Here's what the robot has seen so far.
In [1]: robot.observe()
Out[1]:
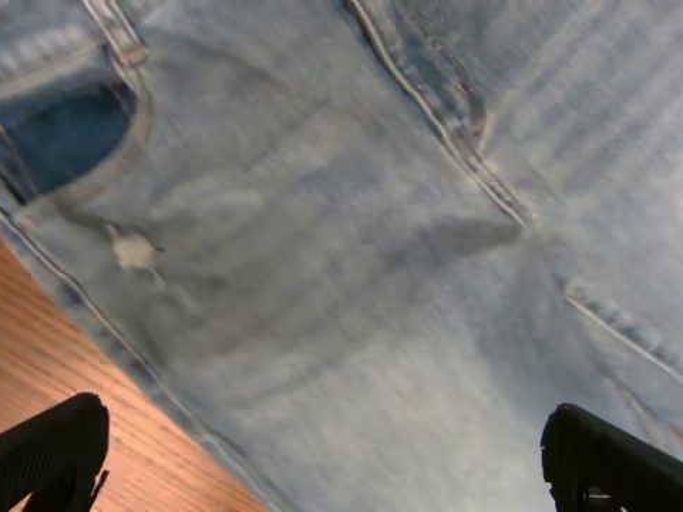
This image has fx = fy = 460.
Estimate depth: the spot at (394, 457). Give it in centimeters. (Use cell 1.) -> approximately 27.4 centimeters
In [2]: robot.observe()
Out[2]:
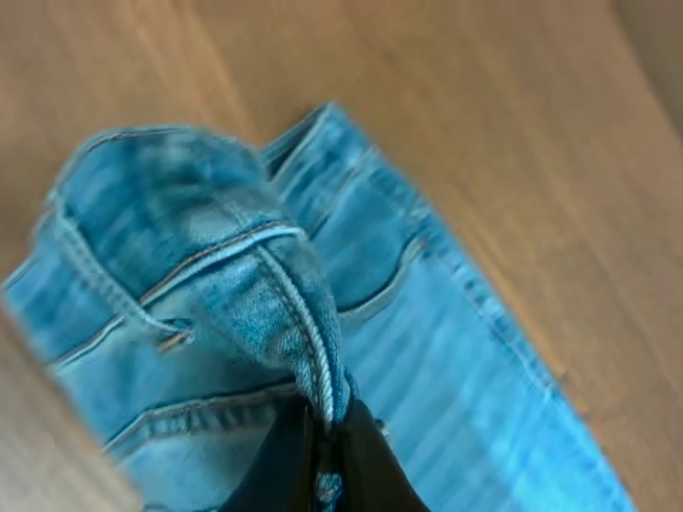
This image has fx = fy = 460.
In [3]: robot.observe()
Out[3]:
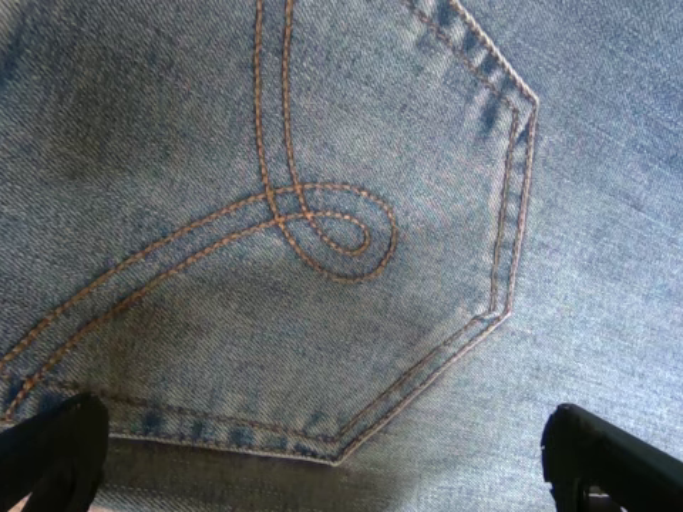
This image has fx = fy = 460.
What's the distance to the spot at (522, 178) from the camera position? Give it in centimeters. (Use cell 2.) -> approximately 36.7 centimeters
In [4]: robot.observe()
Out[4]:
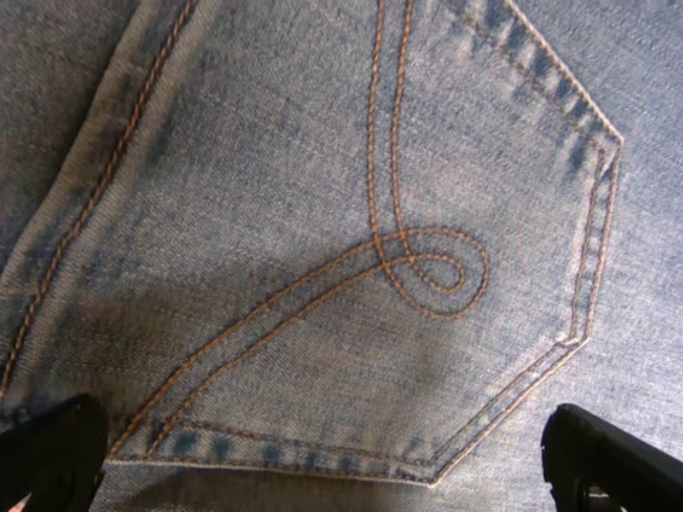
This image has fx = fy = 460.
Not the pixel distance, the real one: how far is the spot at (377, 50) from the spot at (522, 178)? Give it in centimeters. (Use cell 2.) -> approximately 14.9 centimeters
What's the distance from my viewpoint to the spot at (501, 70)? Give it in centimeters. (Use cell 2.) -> approximately 37.8 centimeters
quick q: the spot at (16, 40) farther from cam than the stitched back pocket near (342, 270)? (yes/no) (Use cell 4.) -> no
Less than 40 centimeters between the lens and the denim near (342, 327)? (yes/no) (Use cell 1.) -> yes
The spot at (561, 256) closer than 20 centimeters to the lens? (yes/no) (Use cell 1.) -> no
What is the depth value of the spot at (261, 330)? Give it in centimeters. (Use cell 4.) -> approximately 11.0 centimeters
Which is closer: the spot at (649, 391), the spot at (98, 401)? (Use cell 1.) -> the spot at (98, 401)
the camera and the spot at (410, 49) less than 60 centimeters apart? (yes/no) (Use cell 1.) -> yes
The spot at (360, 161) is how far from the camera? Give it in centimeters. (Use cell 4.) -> approximately 11.0 centimeters
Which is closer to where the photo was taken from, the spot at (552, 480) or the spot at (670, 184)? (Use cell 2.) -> the spot at (552, 480)
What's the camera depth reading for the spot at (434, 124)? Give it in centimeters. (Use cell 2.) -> approximately 34.3 centimeters
